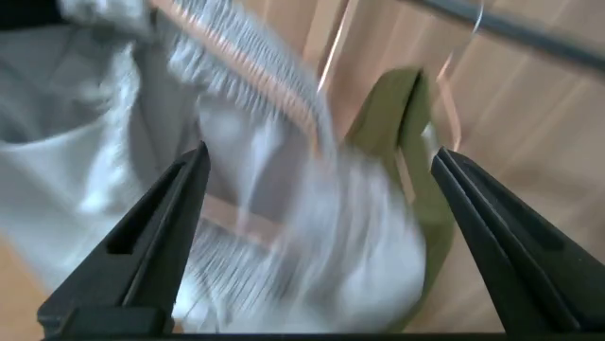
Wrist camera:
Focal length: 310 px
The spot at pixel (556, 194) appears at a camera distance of 65.0 centimetres.
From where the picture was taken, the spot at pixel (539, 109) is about 58.6 centimetres away.
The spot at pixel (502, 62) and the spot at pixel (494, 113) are 10.0 centimetres apart.
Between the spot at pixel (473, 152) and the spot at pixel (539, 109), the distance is 14.8 centimetres.
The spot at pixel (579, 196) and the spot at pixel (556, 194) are 3.6 centimetres apart.
